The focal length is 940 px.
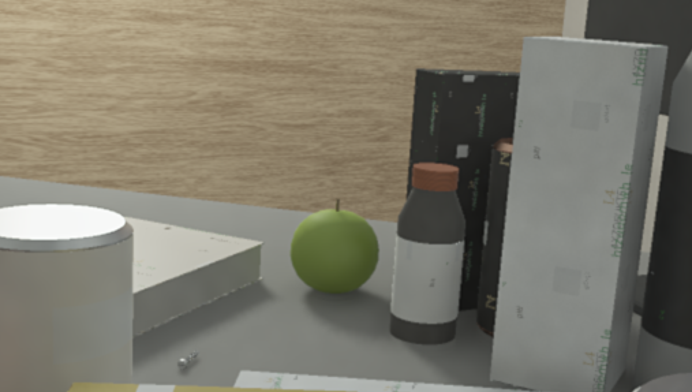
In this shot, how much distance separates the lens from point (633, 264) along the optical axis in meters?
0.560

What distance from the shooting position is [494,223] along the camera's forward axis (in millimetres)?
625

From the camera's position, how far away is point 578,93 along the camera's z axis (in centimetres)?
51.2

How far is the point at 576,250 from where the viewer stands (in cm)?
52.5

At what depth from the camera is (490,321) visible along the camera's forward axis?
24.97 inches

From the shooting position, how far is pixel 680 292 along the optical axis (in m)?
0.519

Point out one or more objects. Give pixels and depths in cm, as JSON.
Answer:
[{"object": "box", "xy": [576, 212], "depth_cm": 52.2}, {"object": "can", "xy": [40, 318], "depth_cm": 40.9}, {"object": "bottle", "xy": [427, 258], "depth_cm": 60.6}]

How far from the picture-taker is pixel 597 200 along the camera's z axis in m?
0.516

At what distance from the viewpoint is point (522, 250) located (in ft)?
1.775
